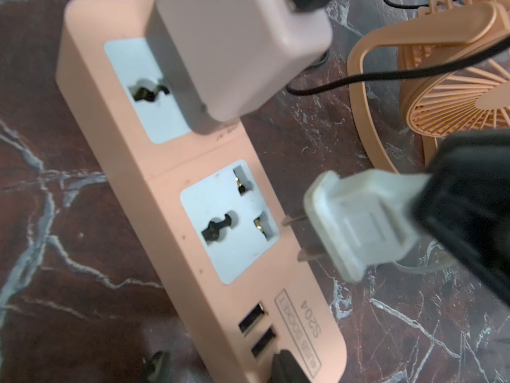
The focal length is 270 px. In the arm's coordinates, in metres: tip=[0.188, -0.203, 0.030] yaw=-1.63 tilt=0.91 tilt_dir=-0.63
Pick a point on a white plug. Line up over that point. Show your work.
White plug: pixel (357, 209)
Going straight down, the gripper lands at: (220, 361)
Offset right in the image ~ 0.007 m
Offset up in the image ~ 0.041 m
Image right, in the arm's axes = (cos(yaw), sin(yaw)) = (cos(-1.63), sin(-1.63)) = (-0.059, -0.998)
Image up, in the arm's axes = (-sin(yaw), cos(yaw)) = (0.998, -0.059)
Move = offset right * image right + offset up * image up = 0.007 * (-0.059, -0.998) + 0.041 * (0.998, -0.059) = (0.041, -0.009) m
Target = tip + move = (0.188, -0.203) + (0.041, -0.009) = (0.229, -0.212) m
Distance to move = sqrt(0.041**2 + (-0.009)**2) = 0.042 m
Lined up already (within 0.02 m)? 0.042 >= 0.02, so no
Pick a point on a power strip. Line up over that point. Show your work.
Power strip: pixel (190, 183)
Going straight down, the gripper lands at: (220, 361)
Offset right in the image ~ -0.018 m
Offset up in the image ~ 0.055 m
Image right, in the arm's axes = (cos(yaw), sin(yaw)) = (cos(-1.63), sin(-1.63)) = (-0.059, -0.998)
Image up, in the arm's axes = (-sin(yaw), cos(yaw)) = (0.998, -0.059)
Move = offset right * image right + offset up * image up = -0.018 * (-0.059, -0.998) + 0.055 * (0.998, -0.059) = (0.056, 0.015) m
Target = tip + move = (0.188, -0.203) + (0.056, 0.015) = (0.244, -0.188) m
Distance to move = sqrt(0.056**2 + 0.015**2) = 0.058 m
Lined up already (within 0.02 m)? 0.058 >= 0.02, so no
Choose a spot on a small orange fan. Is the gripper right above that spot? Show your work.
Small orange fan: pixel (478, 94)
Going straight down, the gripper lands at: (220, 361)
Offset right in the image ~ 0.194 m
Offset up in the image ~ 0.149 m
Image right, in the arm's axes = (cos(yaw), sin(yaw)) = (cos(-1.63), sin(-1.63)) = (-0.059, -0.998)
Image up, in the arm's axes = (-sin(yaw), cos(yaw)) = (0.998, -0.059)
Move = offset right * image right + offset up * image up = 0.194 * (-0.059, -0.998) + 0.149 * (0.998, -0.059) = (0.137, -0.202) m
Target = tip + move = (0.188, -0.203) + (0.137, -0.202) = (0.325, -0.405) m
Distance to move = sqrt(0.137**2 + (-0.202)**2) = 0.244 m
Lined up (within 0.02 m)? 0.244 >= 0.02, so no
